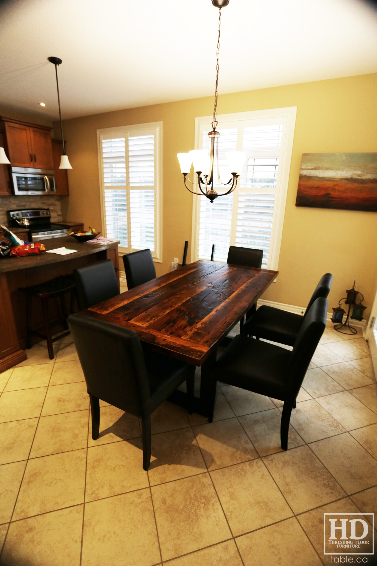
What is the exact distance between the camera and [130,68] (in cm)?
277

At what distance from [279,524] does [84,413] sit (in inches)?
52.7

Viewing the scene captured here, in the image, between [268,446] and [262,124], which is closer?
[268,446]

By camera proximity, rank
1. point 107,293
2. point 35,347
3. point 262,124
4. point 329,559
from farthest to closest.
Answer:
point 262,124
point 35,347
point 107,293
point 329,559

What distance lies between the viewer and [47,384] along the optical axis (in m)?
2.19

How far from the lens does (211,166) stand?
2.03m

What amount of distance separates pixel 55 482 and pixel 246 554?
100 cm

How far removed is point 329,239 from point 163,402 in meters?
2.61

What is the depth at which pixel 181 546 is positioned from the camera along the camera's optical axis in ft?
3.96

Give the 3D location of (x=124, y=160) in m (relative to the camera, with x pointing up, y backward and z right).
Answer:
(1.93, -4.29, -1.01)

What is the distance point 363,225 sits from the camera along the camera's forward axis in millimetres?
3000

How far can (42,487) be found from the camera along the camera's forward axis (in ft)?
4.68

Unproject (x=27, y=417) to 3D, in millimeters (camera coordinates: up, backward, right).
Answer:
(-927, -1869, -1106)

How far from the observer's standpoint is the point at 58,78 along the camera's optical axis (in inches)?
120

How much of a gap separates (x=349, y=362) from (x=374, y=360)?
0.68ft

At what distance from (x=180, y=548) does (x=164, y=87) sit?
4.05 m

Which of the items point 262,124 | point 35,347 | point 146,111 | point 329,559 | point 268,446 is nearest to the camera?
point 329,559

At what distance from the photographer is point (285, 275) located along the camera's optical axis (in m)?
3.54

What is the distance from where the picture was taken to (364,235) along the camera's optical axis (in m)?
3.02

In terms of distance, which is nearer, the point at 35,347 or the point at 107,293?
the point at 107,293

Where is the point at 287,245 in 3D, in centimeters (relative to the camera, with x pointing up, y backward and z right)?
(48, -344, 125)

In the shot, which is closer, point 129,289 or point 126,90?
point 129,289

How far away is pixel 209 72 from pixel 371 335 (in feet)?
10.5
